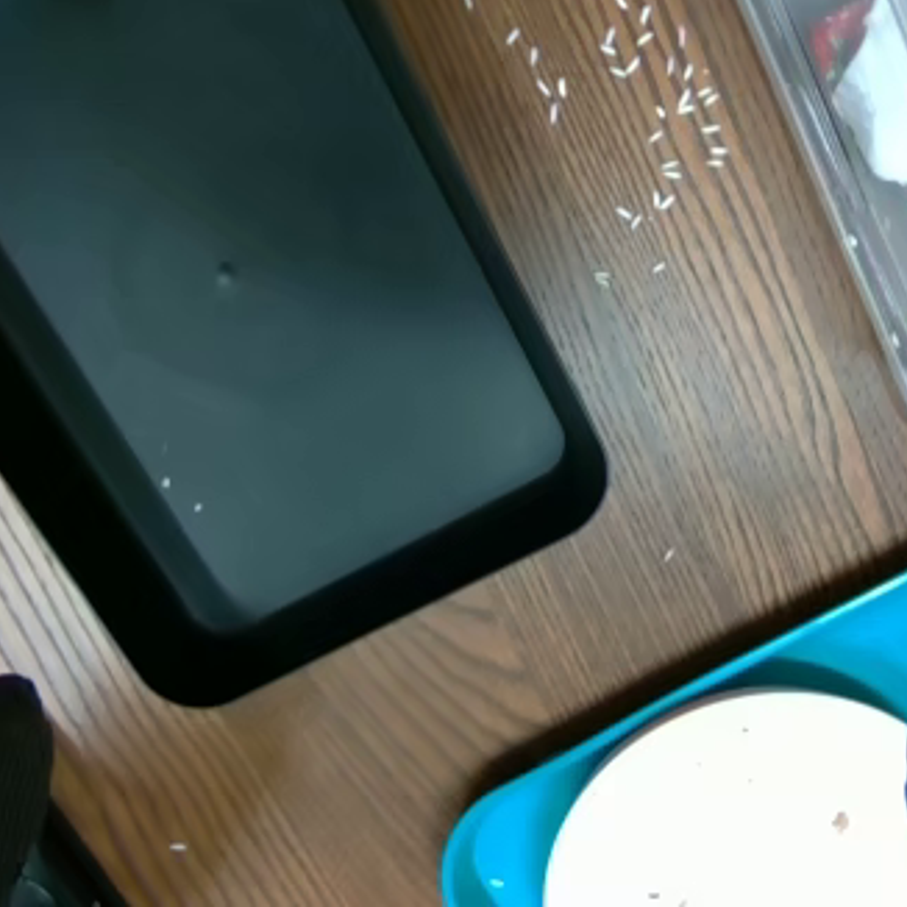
the black tray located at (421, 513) side-to-side offset from the gripper axis:
left 2.5 centimetres
